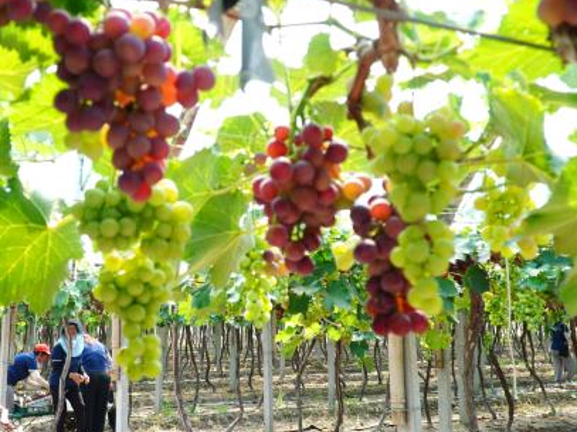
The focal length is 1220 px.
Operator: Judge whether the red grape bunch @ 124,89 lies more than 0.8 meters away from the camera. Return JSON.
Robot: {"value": true}
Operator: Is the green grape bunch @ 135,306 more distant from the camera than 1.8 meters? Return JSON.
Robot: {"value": false}
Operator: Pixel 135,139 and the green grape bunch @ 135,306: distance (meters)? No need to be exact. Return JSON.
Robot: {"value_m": 0.3}
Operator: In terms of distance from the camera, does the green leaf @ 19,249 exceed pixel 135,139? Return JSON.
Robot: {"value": true}
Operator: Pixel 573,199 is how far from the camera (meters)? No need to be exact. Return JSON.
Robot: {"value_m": 1.4}
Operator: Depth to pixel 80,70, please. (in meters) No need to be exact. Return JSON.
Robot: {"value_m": 1.1}
